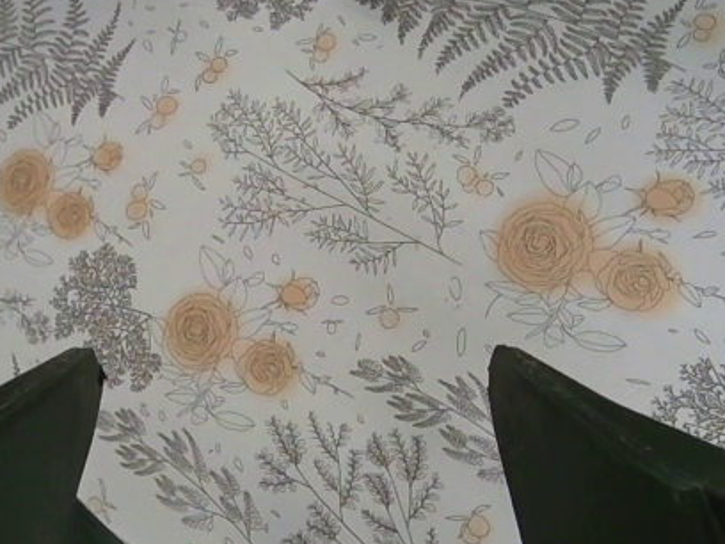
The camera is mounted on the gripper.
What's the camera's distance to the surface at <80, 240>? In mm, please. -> roughly 375 mm
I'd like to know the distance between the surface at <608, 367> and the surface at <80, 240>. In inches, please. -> roughly 10.8 in
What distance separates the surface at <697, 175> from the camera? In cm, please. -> roughly 31.6 cm
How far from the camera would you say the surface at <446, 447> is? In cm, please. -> roughly 31.6 cm
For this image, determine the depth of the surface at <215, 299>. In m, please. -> roughly 0.352 m
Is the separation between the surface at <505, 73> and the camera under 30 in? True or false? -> true
